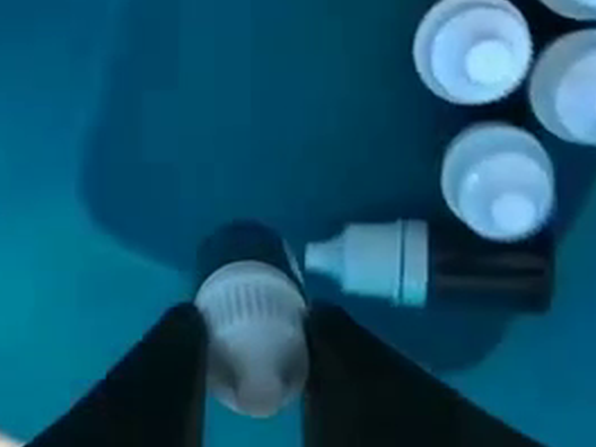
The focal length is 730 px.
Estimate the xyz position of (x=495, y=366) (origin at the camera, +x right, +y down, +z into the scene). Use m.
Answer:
(0.044, 0.033, 0.178)

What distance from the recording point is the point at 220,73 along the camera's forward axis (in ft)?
0.535

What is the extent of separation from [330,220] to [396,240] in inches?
0.71

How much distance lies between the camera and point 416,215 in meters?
0.167

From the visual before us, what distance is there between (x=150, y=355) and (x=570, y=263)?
0.112 metres

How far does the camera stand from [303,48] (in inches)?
6.28

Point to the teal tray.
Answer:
[21,141]

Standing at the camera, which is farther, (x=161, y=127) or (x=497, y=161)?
(x=161, y=127)

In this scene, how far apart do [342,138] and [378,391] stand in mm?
93

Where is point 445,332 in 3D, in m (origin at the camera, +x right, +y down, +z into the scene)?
(0.033, 0.025, 0.176)

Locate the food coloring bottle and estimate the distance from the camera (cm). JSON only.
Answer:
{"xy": [249, 339], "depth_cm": 9.3}

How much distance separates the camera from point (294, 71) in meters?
0.161

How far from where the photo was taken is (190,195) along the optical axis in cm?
17.2

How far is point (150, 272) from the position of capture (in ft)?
0.581

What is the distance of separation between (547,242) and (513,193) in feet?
0.086

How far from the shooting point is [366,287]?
158 millimetres

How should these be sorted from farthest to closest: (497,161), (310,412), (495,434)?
(497,161) > (310,412) > (495,434)

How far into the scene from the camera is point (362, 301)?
17.3 cm

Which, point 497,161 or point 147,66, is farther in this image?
point 147,66
